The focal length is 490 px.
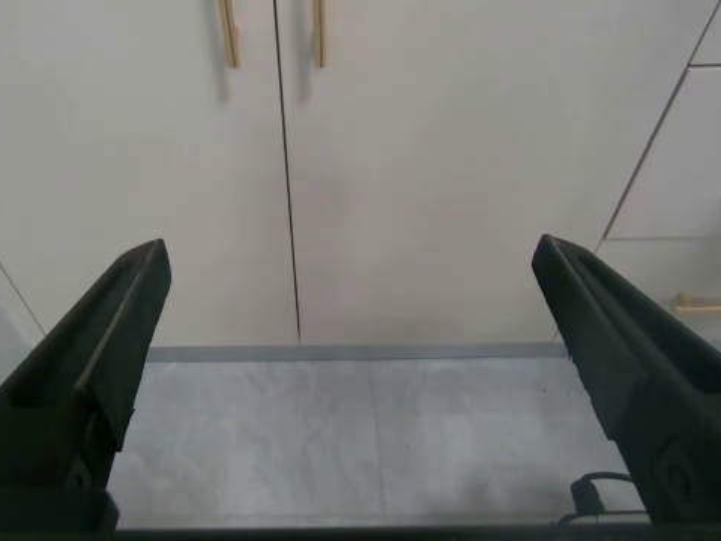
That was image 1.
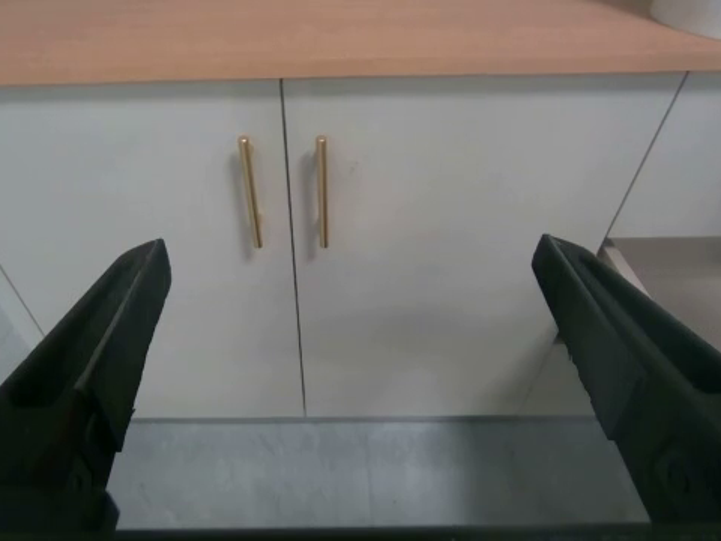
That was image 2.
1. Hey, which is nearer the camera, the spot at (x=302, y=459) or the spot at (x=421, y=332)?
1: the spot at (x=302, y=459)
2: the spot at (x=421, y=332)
2
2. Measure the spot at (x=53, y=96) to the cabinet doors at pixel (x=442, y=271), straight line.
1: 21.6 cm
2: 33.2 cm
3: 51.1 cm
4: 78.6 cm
3
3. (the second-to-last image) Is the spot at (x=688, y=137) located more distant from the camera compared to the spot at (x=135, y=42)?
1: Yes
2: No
1
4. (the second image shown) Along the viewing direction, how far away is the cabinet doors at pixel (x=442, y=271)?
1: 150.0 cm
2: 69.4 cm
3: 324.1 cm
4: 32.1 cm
2
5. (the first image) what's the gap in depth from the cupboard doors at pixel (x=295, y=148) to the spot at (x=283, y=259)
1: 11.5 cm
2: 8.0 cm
1
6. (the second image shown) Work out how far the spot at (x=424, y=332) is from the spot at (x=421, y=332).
0.5 cm.
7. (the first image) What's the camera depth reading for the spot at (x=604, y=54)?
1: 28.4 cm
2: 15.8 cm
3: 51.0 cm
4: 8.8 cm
3
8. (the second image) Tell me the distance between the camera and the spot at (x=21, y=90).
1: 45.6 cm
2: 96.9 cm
1
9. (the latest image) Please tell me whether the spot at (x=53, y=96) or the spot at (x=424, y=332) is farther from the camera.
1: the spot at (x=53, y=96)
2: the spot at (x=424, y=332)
2
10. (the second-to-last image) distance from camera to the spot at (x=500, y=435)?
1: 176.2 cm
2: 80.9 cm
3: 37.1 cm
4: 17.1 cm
2
